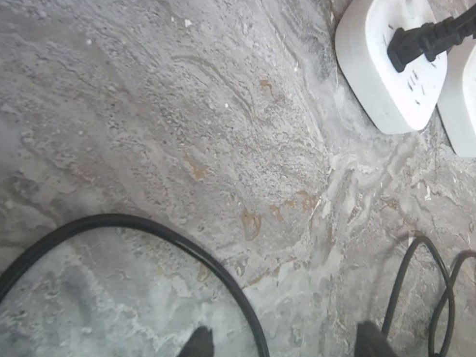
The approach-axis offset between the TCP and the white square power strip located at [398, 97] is 14.9 cm.
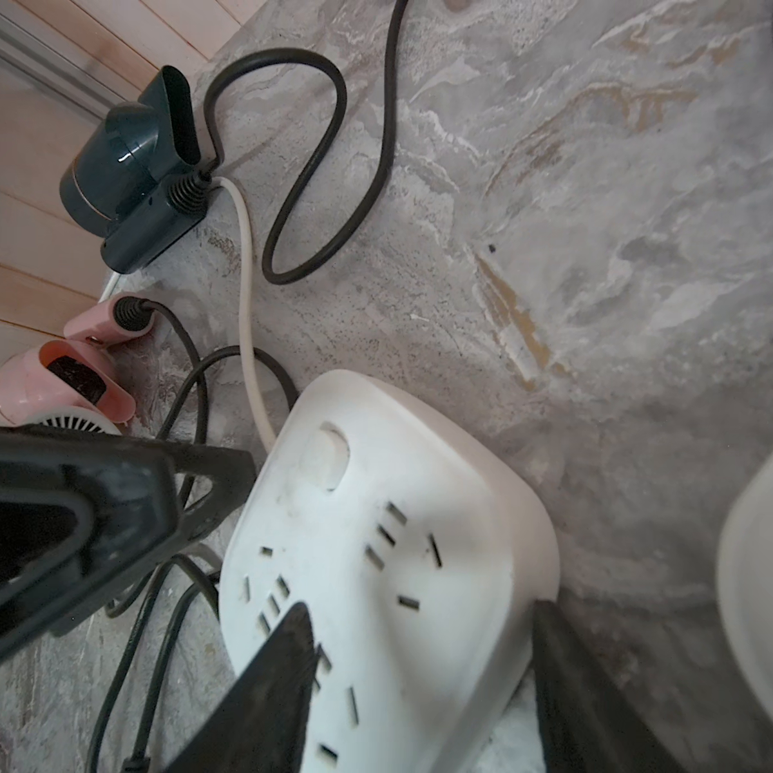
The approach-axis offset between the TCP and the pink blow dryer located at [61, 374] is 20.4 cm.
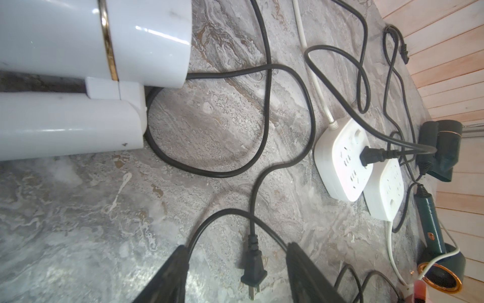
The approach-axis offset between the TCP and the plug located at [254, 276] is 3.0 cm.
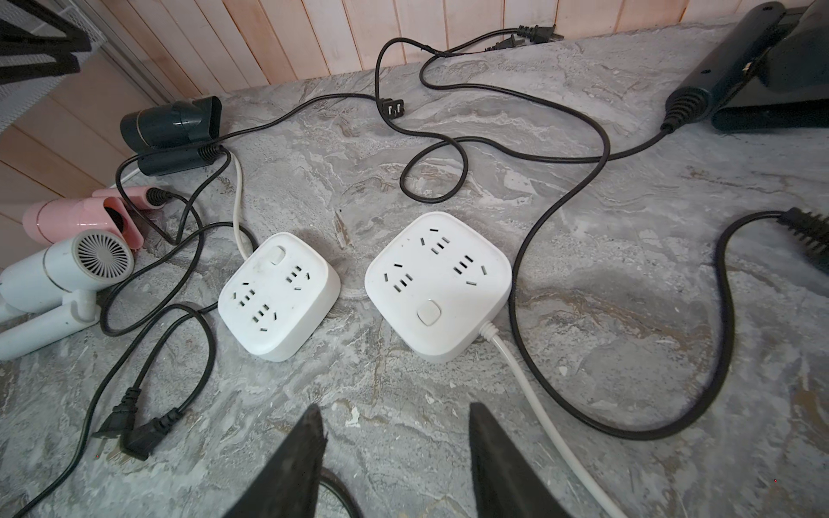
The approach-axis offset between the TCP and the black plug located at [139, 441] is 8.8 cm.
